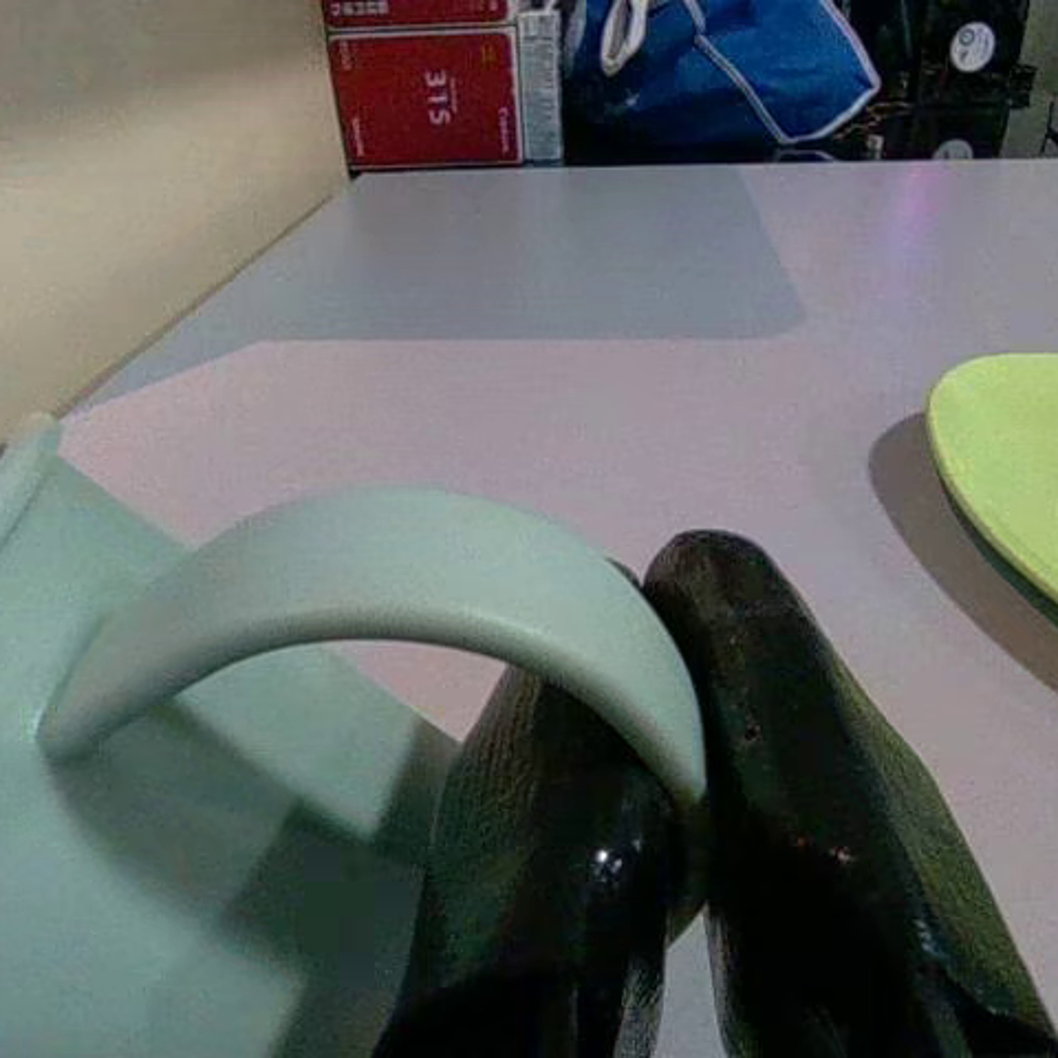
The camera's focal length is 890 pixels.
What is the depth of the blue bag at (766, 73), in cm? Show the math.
True size ~ 28.7 cm
Opposite edges: (565, 73), (876, 73)
Apparent size = 876 - 565 = 311 px
Distance from the camera = focal length * true size / apparent size = 890 * 28.7 / 311 = 82.1 cm
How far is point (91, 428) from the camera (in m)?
0.34
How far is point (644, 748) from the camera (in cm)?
6.3
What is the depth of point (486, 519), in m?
0.07
